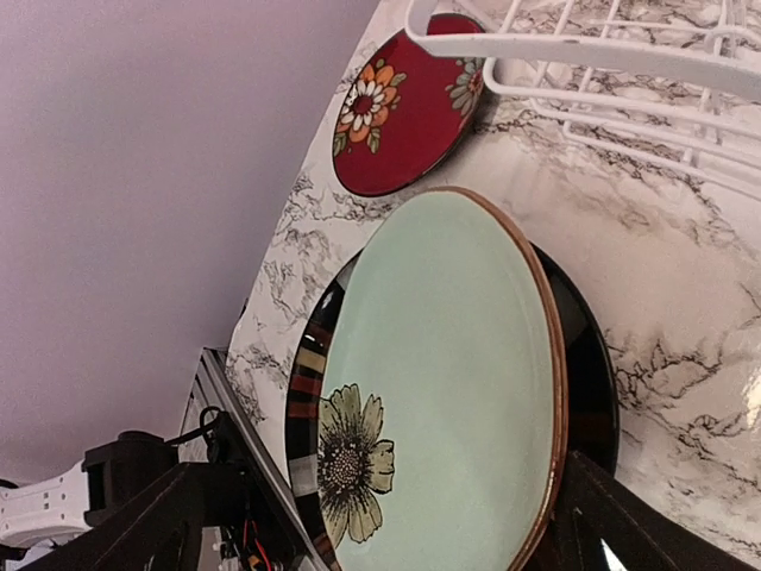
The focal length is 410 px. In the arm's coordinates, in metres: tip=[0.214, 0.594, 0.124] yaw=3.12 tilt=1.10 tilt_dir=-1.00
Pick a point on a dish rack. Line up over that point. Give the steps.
Dish rack: at (672, 106)
Where the gripper would land: (484, 471)
Gap right in the image ~ 0.098 m
Gap up in the image ~ 0.147 m
Image right, in the arm's axes = (cos(yaw), sin(yaw)) = (cos(3.12), sin(3.12)) = (-1.000, 0.022)
Image up, in the arm's axes = (-sin(yaw), cos(yaw)) = (-0.022, -1.000)
Move = gap right * image right + gap up * image up = 0.098 * (-1.000, 0.022) + 0.147 * (-0.022, -1.000) = (-0.101, -0.145) m
Target = tip + move = (0.214, 0.594) + (-0.101, -0.145) = (0.113, 0.449) m
Length of the move = sqrt((-0.101)**2 + (-0.145)**2) = 0.177 m
Already lined up (within 0.02 m)? 0.177 >= 0.02, so no
